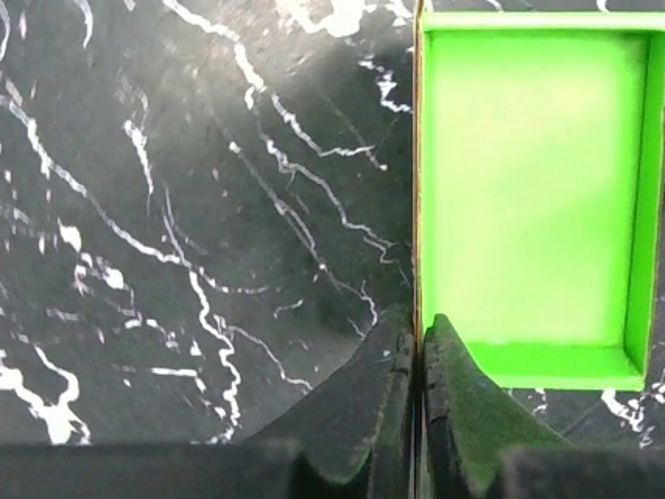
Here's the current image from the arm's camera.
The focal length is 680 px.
How far back from the lens is the spot at pixel (170, 329)?
28.3 centimeters
The spot at pixel (628, 128) or the spot at pixel (11, 428), farther from camera?
the spot at pixel (11, 428)
From where this photo was taken, how far away is the spot at pixel (573, 194)?
22.3 centimeters
Which is nearest the camera out of the spot at pixel (387, 350) and the spot at pixel (460, 293)?
the spot at pixel (387, 350)
How far from the camera would you say the spot at pixel (47, 418) is?
28.7 centimeters
What's the straight distance from the spot at pixel (47, 418) over to the spot at pixel (387, 350)?
22.2 centimeters
